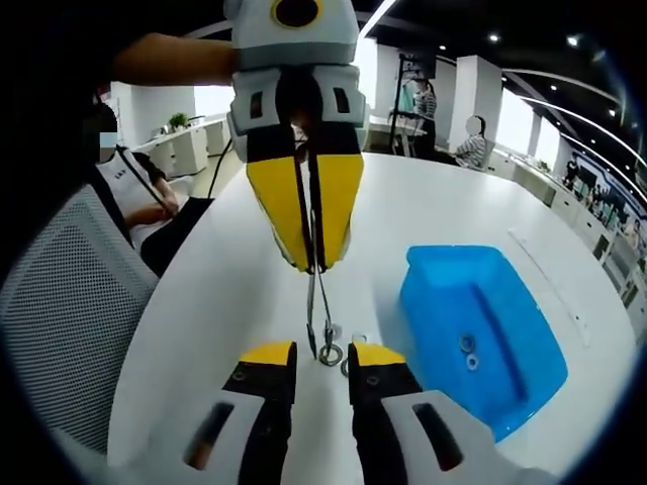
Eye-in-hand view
What depth would a depth sensor at the camera report for the washer seen at (331, 355)?
Estimated at 150 mm.
How far are the surface at (347, 423) and the washer seen at (331, 355) from each other?
Approximately 57 mm.
Do you think the surface at (446, 268) or the surface at (165, 183) is closer to the camera?
The surface at (446, 268) is nearer the lens.
depth of the surface at (347, 423)
Close to 107 mm.
Quick one: depth of the surface at (458, 381)?
It's 89 mm away.
How far away does the surface at (452, 315) sit from the point where this was shot?
Depth: 175 mm.
For this image, determine the depth of the surface at (295, 325).
171 mm from the camera.
Is the surface at (425, 256) more distant from the camera than 300 mm?
No.
